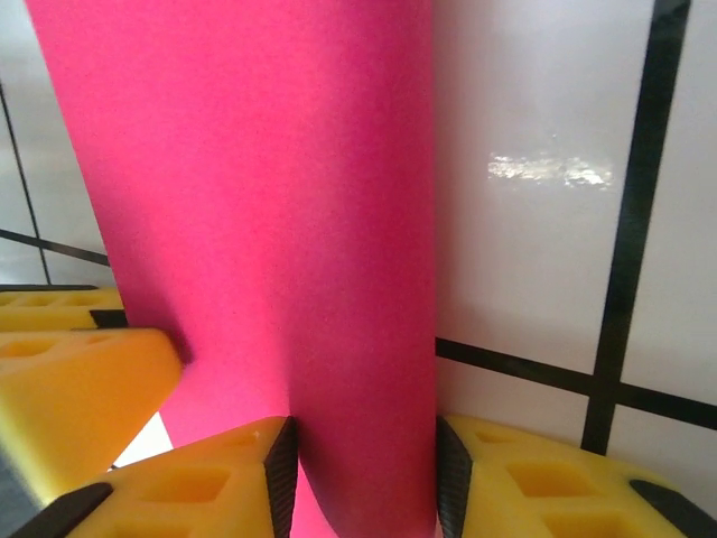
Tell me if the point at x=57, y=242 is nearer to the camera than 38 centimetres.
yes
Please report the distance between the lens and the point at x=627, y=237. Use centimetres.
The depth is 6.4 centimetres.
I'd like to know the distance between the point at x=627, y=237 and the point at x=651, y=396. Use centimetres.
Roughly 2.5 centimetres.
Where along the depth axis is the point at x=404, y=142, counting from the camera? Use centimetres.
About 6.4 centimetres.
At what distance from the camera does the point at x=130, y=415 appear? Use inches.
Depth: 3.9 inches.
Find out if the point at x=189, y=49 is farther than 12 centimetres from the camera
no
